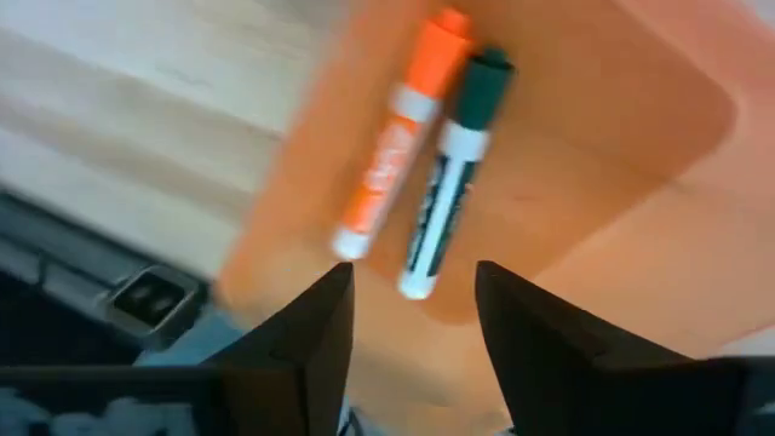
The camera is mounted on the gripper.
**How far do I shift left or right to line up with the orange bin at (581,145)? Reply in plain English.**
Probably 6.5 centimetres right.

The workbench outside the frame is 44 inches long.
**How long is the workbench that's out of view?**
44 inches

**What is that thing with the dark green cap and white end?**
A marker

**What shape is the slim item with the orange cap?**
A long cylinder

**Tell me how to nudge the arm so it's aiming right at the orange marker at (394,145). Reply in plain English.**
0.7 centimetres left and 2.6 centimetres up.

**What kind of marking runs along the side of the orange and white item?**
White lettering

